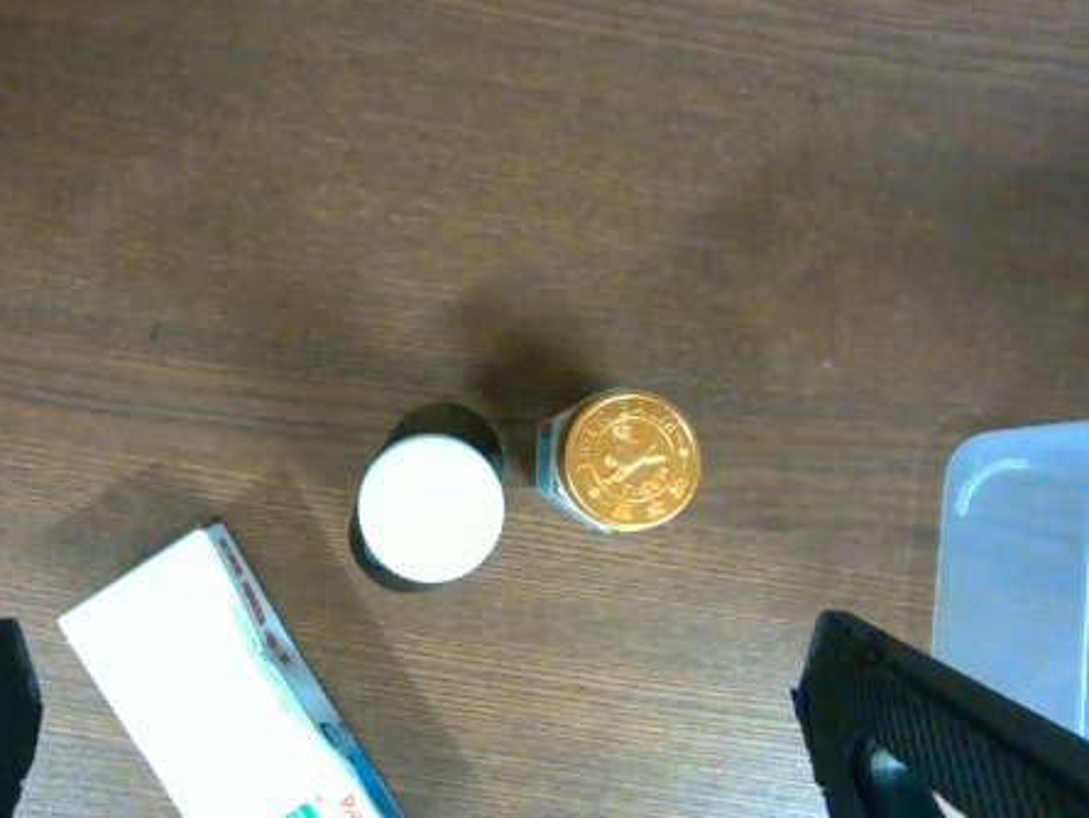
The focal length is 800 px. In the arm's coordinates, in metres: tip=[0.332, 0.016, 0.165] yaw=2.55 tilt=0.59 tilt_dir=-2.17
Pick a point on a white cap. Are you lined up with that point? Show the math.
White cap: pixel (431, 491)
Spot straight below the gripper: (420, 588)
Error right in the image ≈ 0.002 m
Error up in the image ≈ 0.021 m
Image right, in the arm's axes = (cos(yaw), sin(yaw)) = (cos(2.55), sin(2.55)) = (-0.830, 0.558)
Image up, in the arm's axes = (-sin(yaw), cos(yaw)) = (-0.558, -0.830)
Move = error right × image right + error up × image up = 0.002 × (-0.830, 0.558) + 0.021 × (-0.558, -0.830) = (-0.013, -0.016) m
Target = tip + move = (0.332, 0.016) + (-0.013, -0.016) = (0.319, 0.000) m
Length of the move = √((-0.013)² + (-0.016)²) = 0.021 m
Lined up (within 0.02 m)? 0.021 ≥ 0.02, so no
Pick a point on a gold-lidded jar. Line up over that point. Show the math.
Gold-lidded jar: pixel (615, 446)
Spot straight below the gripper: (420, 588)
Error right in the image ≈ 0.054 m
Error up in the image ≈ 0.033 m
Image right, in the arm's axes = (cos(yaw), sin(yaw)) = (cos(2.55), sin(2.55)) = (-0.830, 0.558)
Image up, in the arm's axes = (-sin(yaw), cos(yaw)) = (-0.558, -0.830)
Move = error right × image right + error up × image up = 0.054 × (-0.830, 0.558) + 0.033 × (-0.558, -0.830) = (-0.063, 0.003) m
Target = tip + move = (0.332, 0.016) + (-0.063, 0.003) = (0.269, 0.019) m
Length of the move = √((-0.063)² + 0.003²) = 0.063 m
Lined up to begin with (within 0.02 m)? 0.063 ≥ 0.02, so no
